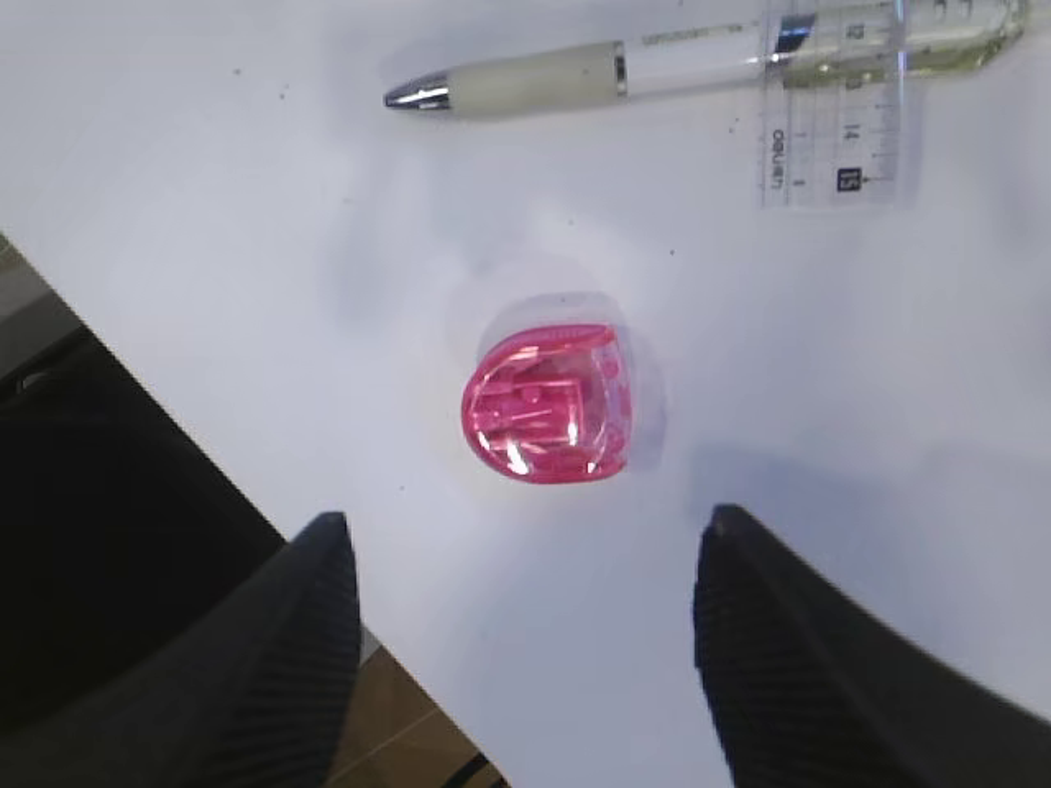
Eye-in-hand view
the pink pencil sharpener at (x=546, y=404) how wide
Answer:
0.040 m
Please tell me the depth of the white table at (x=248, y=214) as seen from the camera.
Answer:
0.206 m
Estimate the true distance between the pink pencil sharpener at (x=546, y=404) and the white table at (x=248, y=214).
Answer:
0.090 m
